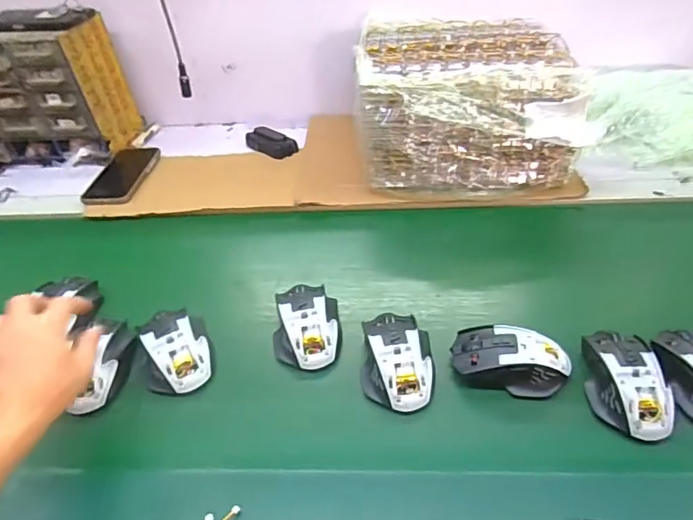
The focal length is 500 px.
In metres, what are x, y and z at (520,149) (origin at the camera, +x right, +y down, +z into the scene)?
(0.248, -0.156, 0.702)

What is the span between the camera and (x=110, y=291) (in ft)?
2.508

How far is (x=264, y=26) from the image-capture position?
2.933 ft

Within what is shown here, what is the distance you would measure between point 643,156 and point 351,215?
1.537ft

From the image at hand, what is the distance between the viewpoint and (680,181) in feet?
2.449

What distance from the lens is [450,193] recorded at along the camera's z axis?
73.8 cm

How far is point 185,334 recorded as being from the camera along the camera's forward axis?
54.4 centimetres

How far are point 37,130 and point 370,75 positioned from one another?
58.9 cm

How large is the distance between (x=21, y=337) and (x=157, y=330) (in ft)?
0.451

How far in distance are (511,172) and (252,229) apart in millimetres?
402

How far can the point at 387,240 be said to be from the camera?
0.791 meters

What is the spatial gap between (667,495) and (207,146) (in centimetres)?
83.9

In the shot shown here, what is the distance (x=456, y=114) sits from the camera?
2.102ft

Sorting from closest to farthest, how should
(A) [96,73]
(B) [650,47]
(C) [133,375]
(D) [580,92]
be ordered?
1. (C) [133,375]
2. (D) [580,92]
3. (A) [96,73]
4. (B) [650,47]

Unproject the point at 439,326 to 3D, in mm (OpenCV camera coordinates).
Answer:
(106, 76, 568)

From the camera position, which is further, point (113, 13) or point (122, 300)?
point (113, 13)

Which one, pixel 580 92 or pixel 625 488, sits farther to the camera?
pixel 580 92

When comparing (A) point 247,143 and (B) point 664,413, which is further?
(A) point 247,143

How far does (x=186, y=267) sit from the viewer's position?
782 mm

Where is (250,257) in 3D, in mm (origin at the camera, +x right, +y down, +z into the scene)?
(-151, -5, 799)

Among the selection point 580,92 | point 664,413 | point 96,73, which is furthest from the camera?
point 96,73

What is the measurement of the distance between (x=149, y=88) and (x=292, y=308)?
637mm

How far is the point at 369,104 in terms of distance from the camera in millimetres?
664
